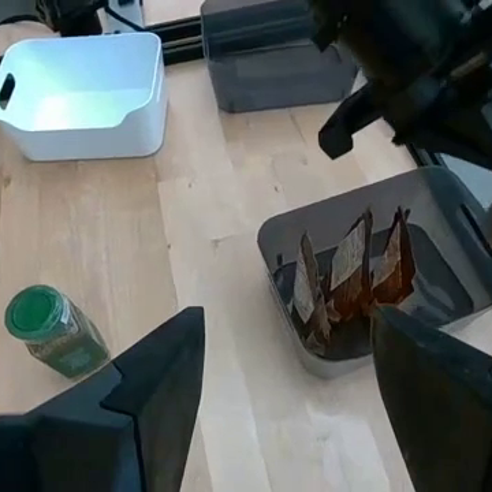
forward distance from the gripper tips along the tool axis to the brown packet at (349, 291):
218 millimeters
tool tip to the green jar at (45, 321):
273 millimeters
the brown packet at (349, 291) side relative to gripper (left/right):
right
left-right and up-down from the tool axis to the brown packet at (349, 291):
right 72 millimeters, then down 100 millimeters
